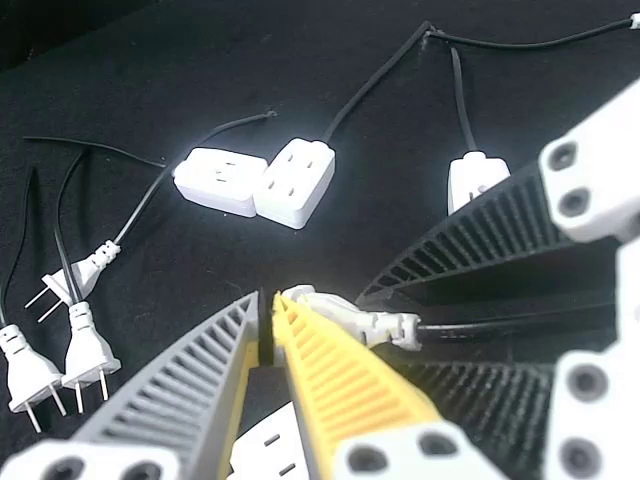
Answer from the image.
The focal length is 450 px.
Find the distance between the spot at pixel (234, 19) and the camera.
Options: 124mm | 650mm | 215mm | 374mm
374mm
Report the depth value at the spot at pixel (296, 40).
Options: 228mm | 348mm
348mm
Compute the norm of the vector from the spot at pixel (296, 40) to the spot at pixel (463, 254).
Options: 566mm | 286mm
286mm
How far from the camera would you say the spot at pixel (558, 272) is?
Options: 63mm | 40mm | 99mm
99mm
